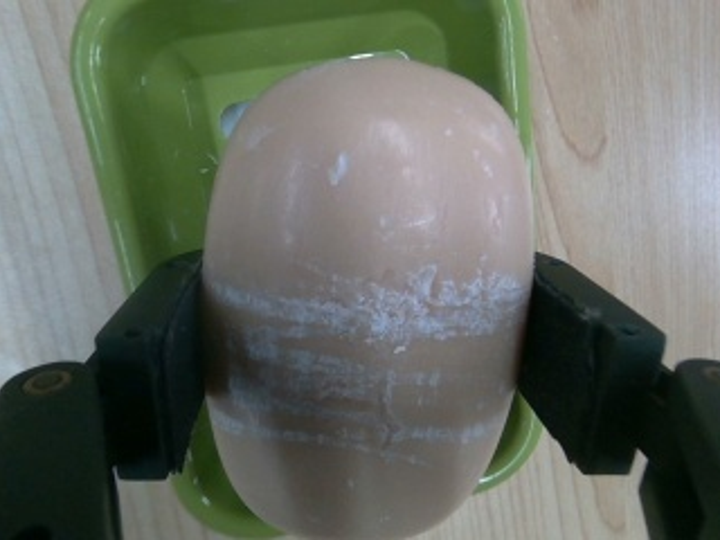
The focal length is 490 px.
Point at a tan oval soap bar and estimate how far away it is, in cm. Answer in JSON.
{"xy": [367, 271], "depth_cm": 6.1}
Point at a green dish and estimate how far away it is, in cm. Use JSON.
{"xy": [176, 59], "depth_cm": 11.2}
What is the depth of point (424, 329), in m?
0.06
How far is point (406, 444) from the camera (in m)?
0.07
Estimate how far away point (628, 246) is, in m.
0.15
